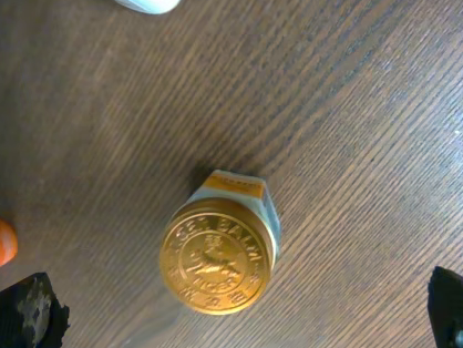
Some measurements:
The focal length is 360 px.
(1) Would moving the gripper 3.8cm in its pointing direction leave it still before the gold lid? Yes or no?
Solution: no
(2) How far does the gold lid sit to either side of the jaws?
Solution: Around 0.3cm to the left.
